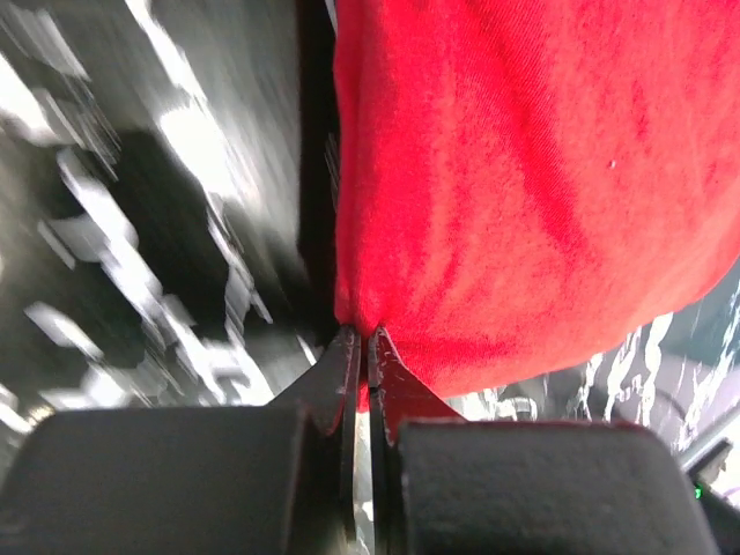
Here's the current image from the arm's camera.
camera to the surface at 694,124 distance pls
16.9cm
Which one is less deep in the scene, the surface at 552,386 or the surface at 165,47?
the surface at 165,47
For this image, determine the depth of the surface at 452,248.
13.9cm
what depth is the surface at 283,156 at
12.0cm
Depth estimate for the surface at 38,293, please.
10.1cm
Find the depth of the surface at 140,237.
10.8cm
